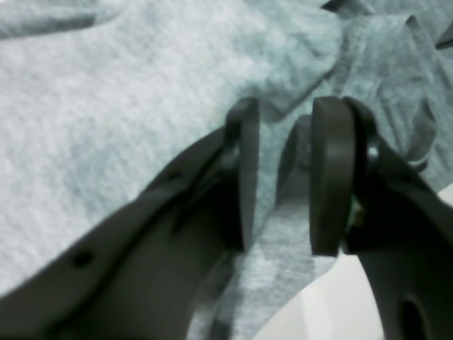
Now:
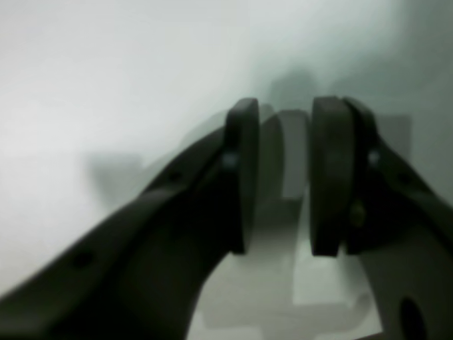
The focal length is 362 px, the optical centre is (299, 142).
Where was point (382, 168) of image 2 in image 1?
on the gripper
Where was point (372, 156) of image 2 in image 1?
on the gripper
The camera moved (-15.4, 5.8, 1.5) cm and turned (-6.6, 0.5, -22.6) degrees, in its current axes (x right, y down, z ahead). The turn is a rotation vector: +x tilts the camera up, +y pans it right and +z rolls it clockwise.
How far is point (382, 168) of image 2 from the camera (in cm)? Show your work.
Match in image 1: it moves with the camera, so can't triangulate
Depth ~ 8.6 cm
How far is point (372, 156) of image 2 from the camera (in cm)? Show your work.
Match in image 1: it moves with the camera, so can't triangulate
Depth ~ 8.6 cm
